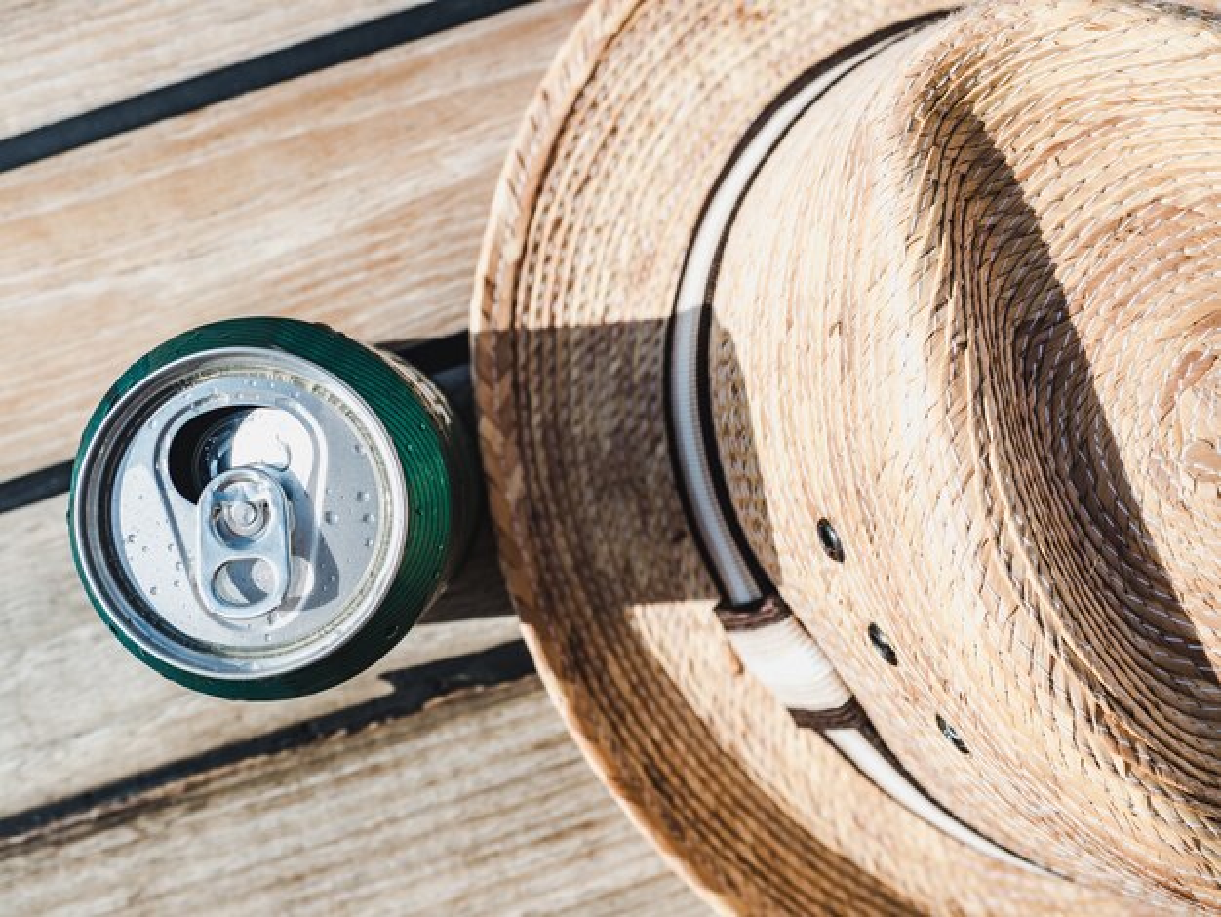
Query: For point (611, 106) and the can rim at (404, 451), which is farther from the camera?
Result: Point (611, 106).
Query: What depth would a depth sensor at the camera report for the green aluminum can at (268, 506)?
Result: 24.3 cm.
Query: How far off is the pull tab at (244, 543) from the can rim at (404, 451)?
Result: 3.1 cm.
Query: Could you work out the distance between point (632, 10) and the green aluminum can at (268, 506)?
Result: 12.7 cm.
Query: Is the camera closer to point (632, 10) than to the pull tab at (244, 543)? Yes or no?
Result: No.
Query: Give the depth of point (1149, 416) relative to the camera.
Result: 23.4 cm.
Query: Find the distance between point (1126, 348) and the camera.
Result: 23.6 cm.
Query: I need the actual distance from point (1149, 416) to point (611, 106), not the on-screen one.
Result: 12.6 cm.
